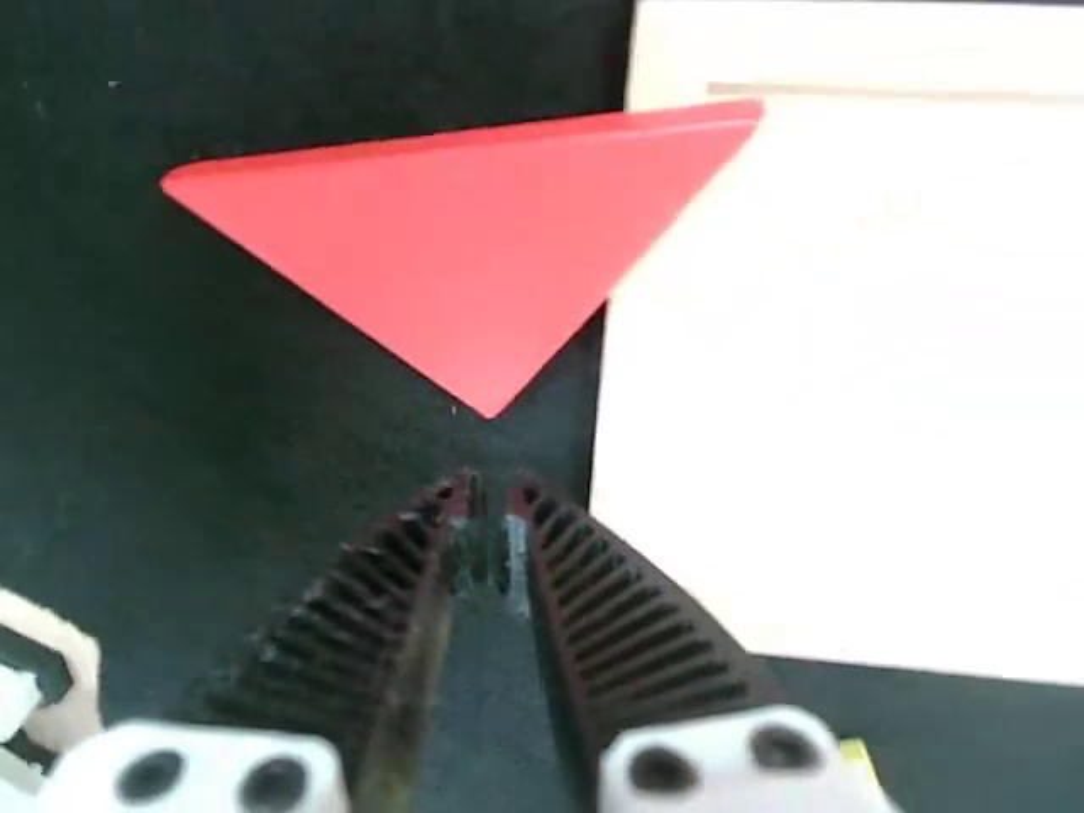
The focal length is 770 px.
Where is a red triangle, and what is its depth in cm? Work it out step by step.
Position in the image: (468, 246)
Opposite edges: (459, 133), (493, 416)
Size in the image = sqrt((493 - 459)^2 + (416 - 133)^2) = 285 px
Actual size: about 5.5 cm
Distance from the camera = focal length * actual size / size in the image = 770 * 5.5 / 285 = 14.9 cm
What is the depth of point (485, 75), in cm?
12.3
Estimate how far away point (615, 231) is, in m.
0.131
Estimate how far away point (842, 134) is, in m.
0.123
